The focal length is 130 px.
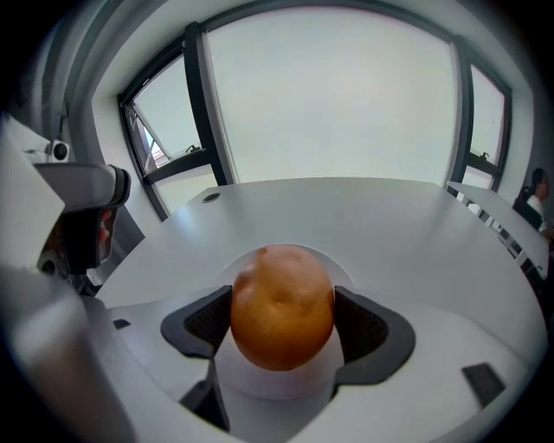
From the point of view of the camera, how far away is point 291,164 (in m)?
0.691

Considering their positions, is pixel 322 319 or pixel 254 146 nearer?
pixel 322 319

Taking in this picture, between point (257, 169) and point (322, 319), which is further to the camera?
point (257, 169)

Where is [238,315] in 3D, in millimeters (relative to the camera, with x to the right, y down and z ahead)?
(-23, 51, 61)

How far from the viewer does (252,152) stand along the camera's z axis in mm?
693

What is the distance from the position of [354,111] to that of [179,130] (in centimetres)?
113.4

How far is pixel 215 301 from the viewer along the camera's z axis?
62 mm

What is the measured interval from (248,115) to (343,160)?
0.562 m

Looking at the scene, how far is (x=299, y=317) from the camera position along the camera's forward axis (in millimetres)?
57

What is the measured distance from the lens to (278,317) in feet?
0.186

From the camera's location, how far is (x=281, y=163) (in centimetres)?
69.5

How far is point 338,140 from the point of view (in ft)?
1.849

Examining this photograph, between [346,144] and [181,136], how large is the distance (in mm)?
1114

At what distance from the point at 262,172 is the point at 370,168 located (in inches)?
23.97

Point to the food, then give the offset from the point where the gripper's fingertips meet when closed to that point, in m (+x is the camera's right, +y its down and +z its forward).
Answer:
[283, 305], offset (0.009, -0.011, -0.048)

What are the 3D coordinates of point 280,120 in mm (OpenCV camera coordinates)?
(0, -509, 570)

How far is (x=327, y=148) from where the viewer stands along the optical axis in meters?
0.601

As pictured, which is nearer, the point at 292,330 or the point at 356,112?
the point at 292,330
